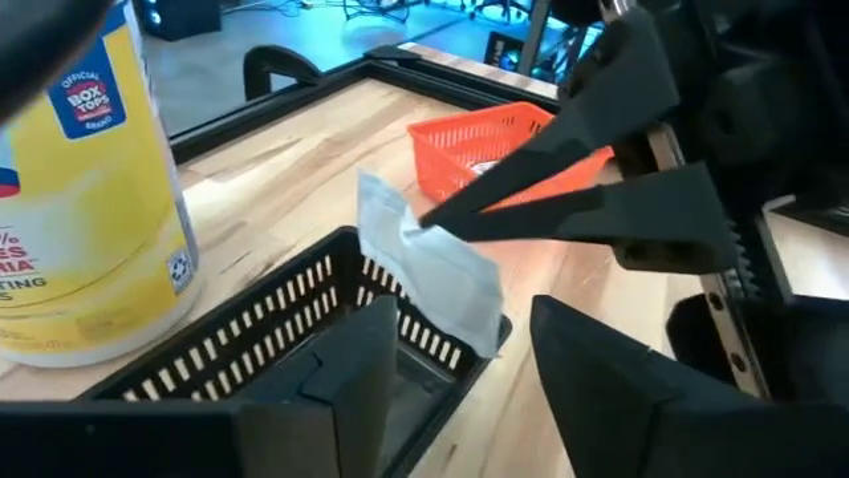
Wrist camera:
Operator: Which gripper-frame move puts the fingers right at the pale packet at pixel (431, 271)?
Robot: left: 9 millimetres, up: 1 millimetre, forward: 27 millimetres
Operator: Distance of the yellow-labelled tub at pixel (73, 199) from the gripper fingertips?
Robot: approx. 171 millimetres
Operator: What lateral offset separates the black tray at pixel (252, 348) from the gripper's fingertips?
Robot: left: 101 millimetres
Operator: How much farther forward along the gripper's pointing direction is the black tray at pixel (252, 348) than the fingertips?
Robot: approx. 93 millimetres
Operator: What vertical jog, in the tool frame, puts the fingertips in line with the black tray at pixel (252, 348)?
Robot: down: 72 millimetres
